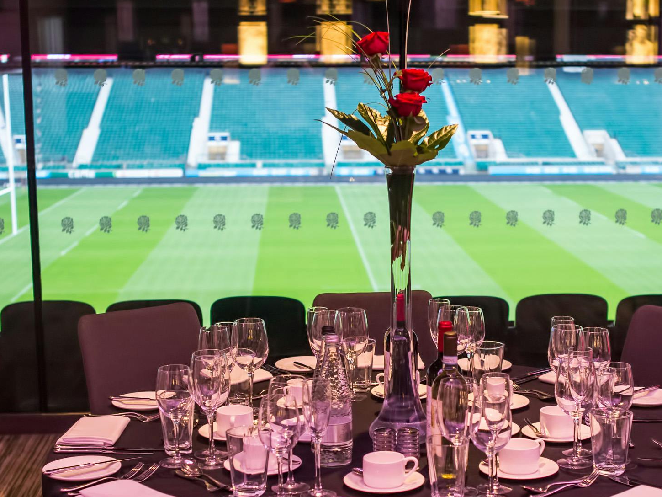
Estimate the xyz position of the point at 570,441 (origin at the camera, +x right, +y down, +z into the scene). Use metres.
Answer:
(0.62, 0.50, 2.70)

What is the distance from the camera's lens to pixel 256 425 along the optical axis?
95.2 inches

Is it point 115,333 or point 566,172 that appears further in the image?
point 566,172

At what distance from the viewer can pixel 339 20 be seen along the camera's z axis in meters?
5.74

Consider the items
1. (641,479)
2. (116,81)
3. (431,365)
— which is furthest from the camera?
(116,81)

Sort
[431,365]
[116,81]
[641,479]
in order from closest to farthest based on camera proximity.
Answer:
[641,479]
[431,365]
[116,81]

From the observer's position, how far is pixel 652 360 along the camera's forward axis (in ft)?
12.2

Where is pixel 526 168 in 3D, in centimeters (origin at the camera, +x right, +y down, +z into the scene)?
(112, -45, 606)

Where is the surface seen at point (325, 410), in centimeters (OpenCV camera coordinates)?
(-1, 37, 242)

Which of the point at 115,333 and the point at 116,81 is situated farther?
the point at 116,81

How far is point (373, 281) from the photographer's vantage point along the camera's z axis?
19.5 ft

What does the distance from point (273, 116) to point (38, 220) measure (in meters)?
1.38

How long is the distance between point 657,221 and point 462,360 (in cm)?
313

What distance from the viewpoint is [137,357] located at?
12.4 feet

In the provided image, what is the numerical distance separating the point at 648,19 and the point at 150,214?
2893 mm

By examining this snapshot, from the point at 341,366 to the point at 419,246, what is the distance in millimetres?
3238

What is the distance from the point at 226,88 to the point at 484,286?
1.78 metres

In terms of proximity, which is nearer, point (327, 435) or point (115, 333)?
point (327, 435)

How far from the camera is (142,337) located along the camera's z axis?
3.81 metres

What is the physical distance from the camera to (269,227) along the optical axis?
600 centimetres

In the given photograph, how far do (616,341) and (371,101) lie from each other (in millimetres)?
1870

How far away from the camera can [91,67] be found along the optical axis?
567 cm

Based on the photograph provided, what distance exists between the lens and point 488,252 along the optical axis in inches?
236
